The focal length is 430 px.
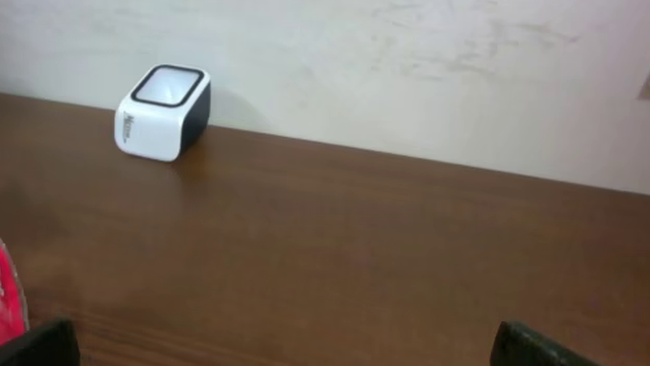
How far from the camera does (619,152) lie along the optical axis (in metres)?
0.600

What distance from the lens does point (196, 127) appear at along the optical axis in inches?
21.66

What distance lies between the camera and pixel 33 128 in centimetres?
54.8

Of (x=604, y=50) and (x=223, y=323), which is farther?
(x=604, y=50)

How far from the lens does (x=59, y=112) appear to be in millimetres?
608

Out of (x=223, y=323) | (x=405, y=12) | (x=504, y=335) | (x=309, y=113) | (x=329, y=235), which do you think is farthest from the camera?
(x=309, y=113)

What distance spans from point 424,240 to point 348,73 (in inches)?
10.09

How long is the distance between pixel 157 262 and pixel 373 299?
0.186m

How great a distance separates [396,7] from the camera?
0.539 meters

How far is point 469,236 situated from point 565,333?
13.2cm

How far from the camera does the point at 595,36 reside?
0.536 metres

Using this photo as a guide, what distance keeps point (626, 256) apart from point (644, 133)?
0.197m

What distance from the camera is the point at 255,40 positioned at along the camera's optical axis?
1.878 ft

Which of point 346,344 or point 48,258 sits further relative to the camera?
point 48,258

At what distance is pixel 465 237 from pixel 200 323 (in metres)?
0.288

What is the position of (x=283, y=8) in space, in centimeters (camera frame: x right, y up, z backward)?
(-5.5, 22.6, -55.1)

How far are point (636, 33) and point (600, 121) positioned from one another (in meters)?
0.108

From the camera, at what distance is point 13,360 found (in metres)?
0.068

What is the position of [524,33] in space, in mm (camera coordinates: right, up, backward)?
(240, 181, -541)

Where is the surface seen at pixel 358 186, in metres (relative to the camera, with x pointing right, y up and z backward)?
(0.040, -0.004, -0.532)

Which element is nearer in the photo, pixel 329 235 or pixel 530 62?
pixel 329 235

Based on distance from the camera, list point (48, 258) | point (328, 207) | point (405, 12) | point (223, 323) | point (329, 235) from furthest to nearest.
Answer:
point (405, 12) > point (328, 207) > point (329, 235) > point (48, 258) > point (223, 323)

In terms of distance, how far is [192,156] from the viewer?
0.542 m
